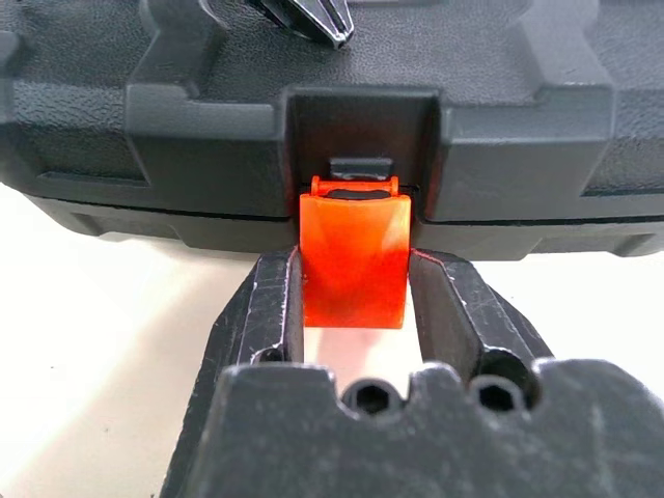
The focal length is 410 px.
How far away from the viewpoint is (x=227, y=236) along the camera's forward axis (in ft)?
0.405

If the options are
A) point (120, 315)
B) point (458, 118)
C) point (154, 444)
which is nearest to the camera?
point (458, 118)

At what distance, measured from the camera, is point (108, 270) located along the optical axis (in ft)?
0.466

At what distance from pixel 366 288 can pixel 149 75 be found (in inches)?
2.92

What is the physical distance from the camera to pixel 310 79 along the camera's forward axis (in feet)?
0.319

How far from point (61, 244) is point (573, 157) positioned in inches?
6.45

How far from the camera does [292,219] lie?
0.109 meters

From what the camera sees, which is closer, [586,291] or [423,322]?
[423,322]

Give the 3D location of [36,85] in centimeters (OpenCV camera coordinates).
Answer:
(-7.1, -3.9, 9.9)

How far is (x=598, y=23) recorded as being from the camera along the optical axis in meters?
0.108

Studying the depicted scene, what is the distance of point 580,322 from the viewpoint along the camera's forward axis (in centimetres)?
11.7

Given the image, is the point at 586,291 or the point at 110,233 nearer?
the point at 586,291

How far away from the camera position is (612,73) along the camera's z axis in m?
0.096

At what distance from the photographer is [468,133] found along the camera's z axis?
0.087m

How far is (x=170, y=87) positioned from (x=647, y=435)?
10.4 centimetres

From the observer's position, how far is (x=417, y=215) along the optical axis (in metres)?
0.107

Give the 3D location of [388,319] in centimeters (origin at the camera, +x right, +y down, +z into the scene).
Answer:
(1.7, 2.0, 11.1)

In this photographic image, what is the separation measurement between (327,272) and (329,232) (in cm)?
1.1

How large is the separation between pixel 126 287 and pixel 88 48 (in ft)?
0.240

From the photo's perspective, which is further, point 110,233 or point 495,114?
point 110,233

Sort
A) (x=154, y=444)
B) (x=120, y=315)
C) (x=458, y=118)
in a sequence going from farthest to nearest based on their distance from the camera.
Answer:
1. (x=120, y=315)
2. (x=154, y=444)
3. (x=458, y=118)

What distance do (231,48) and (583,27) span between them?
0.299ft

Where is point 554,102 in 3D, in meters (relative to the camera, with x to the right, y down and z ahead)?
(0.050, -0.031, 0.089)
